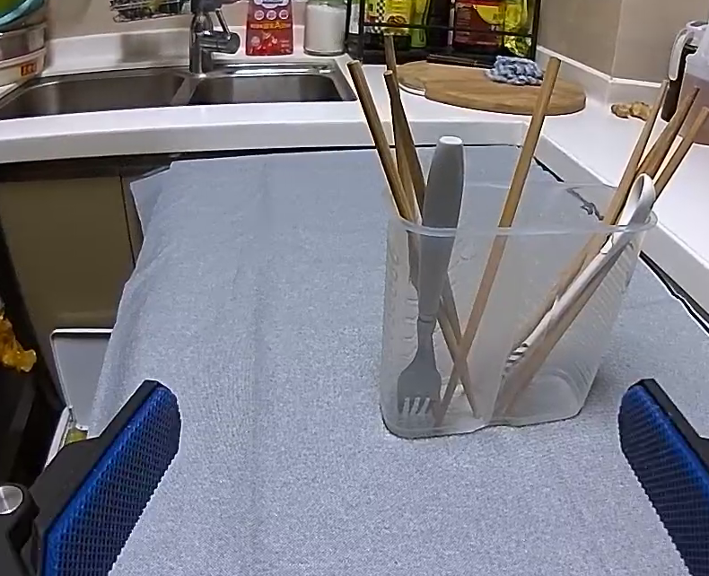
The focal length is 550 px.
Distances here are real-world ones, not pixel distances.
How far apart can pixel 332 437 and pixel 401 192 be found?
162 mm

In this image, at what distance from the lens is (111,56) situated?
111.3 centimetres

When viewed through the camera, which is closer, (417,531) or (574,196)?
(417,531)

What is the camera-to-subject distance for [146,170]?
2.354 feet

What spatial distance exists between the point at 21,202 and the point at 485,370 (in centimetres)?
71.8

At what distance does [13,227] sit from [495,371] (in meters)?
0.75

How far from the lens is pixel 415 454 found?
0.33 metres

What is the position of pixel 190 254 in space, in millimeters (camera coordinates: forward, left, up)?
(516, 158, 30)

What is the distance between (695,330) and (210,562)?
1.385ft

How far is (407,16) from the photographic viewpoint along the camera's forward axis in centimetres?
101.9

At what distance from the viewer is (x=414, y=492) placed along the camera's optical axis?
307mm

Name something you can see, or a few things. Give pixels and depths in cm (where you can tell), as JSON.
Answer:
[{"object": "white spoon", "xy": [589, 262], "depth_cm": 27.9}, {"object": "sink", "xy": [167, 87], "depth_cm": 99.9}, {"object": "clear plastic utensil holder", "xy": [512, 326]}, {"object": "grey fork", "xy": [433, 272], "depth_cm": 27.1}, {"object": "grey mat", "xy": [311, 541], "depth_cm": 27.6}]

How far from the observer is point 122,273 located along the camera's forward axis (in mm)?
800

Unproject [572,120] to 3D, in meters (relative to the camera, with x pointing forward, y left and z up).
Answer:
(0.792, -0.343, 0.261)

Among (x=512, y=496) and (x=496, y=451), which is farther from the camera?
(x=496, y=451)

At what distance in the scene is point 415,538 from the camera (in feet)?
0.92

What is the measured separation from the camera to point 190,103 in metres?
0.89

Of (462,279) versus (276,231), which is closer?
(462,279)
